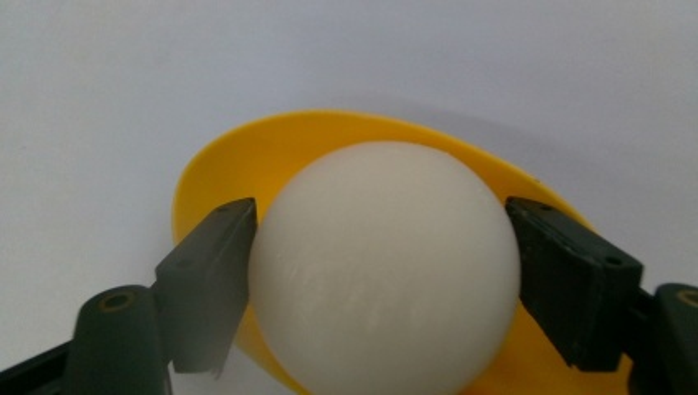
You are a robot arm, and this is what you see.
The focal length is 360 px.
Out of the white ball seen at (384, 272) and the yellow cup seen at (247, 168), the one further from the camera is the yellow cup.
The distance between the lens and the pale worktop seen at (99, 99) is 196 millimetres.
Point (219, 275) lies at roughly 72 millimetres from the camera.
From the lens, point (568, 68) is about 159 millimetres away.
